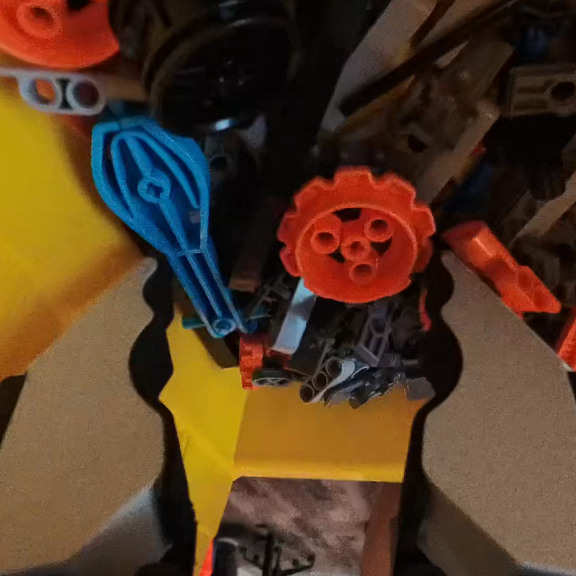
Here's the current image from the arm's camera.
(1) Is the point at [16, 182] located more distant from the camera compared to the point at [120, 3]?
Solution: Yes
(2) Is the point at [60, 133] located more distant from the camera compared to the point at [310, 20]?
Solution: Yes
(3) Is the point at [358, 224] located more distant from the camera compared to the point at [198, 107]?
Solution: Yes
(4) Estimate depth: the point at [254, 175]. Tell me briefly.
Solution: Maybe 13.6 centimetres.
